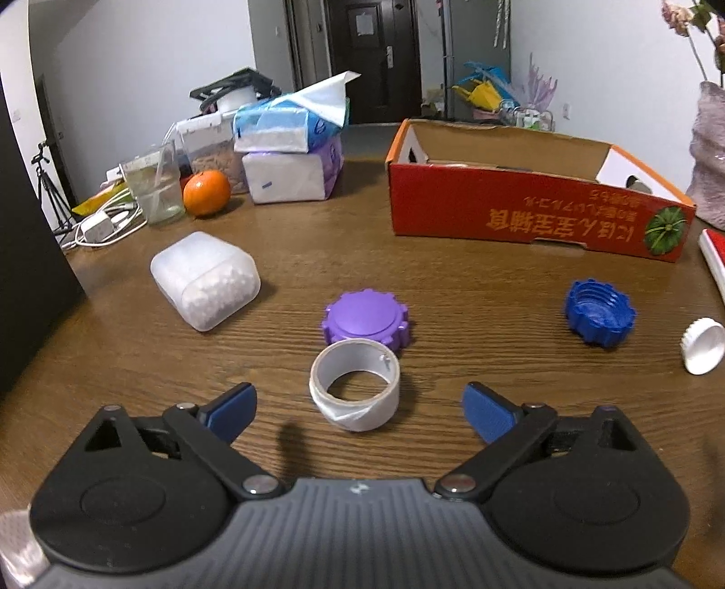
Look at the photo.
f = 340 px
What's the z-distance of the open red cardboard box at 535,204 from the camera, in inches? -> 10.1in.
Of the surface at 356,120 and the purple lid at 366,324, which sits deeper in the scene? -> The surface at 356,120.
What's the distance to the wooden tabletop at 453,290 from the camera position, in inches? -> 9.6in.
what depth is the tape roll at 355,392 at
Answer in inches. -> 7.3in.
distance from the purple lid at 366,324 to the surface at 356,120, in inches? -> 184.9in.
